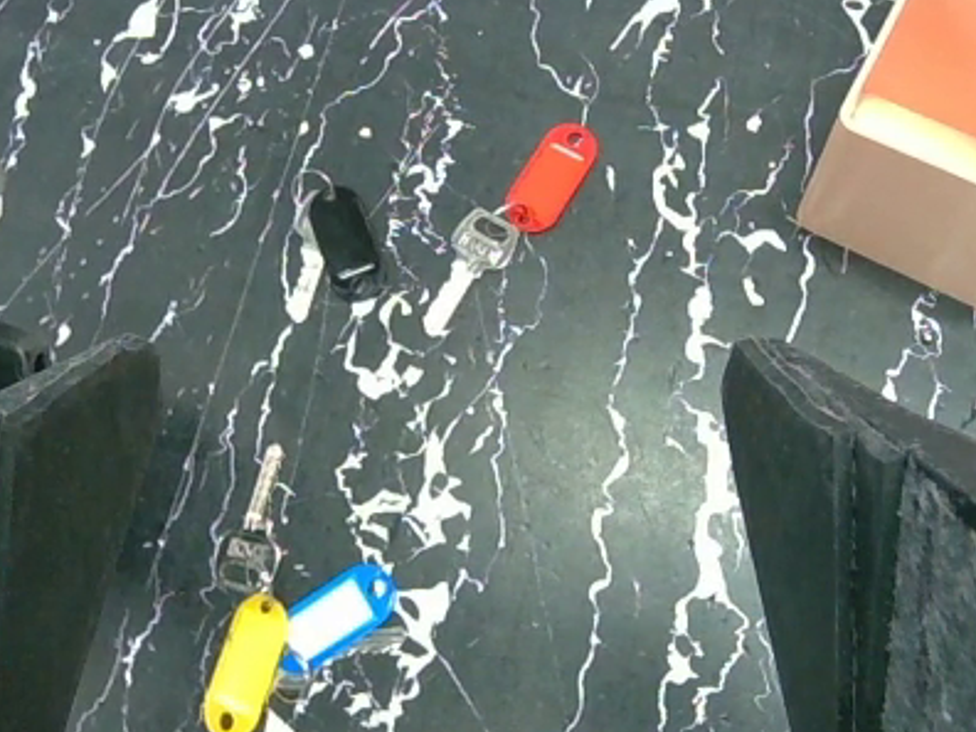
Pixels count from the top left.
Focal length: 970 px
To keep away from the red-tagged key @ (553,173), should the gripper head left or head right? left
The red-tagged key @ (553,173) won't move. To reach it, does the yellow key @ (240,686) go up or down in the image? up
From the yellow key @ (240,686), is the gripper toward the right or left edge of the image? right
